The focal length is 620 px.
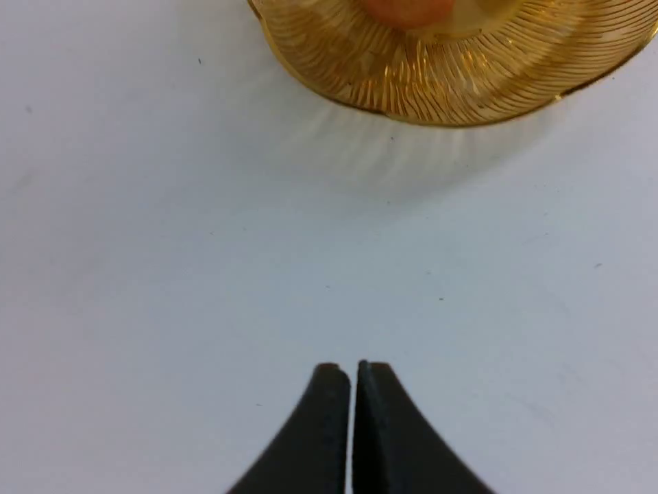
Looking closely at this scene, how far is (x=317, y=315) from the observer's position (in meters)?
0.356

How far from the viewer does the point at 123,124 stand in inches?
15.44

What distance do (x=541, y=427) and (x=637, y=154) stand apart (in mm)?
164

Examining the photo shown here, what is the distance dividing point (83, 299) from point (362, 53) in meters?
0.220

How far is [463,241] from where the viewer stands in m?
0.356

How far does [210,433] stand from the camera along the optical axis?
0.353 meters

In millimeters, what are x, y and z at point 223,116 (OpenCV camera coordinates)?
(-65, -80, 386)

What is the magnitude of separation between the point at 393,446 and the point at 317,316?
0.895 feet

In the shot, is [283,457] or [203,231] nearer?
[283,457]

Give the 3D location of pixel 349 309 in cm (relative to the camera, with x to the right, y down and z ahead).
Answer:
(1.2, 3.6, 35.5)

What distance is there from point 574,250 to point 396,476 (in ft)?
0.993

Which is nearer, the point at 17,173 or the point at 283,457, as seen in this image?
the point at 283,457

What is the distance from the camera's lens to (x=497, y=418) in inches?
13.27

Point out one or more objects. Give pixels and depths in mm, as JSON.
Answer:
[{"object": "amber plate", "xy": [465, 97], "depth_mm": 344}]

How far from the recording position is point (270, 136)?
0.380 metres

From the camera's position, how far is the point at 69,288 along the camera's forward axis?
1.233 feet

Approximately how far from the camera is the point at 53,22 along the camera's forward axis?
1.354 ft

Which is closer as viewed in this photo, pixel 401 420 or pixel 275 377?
pixel 401 420
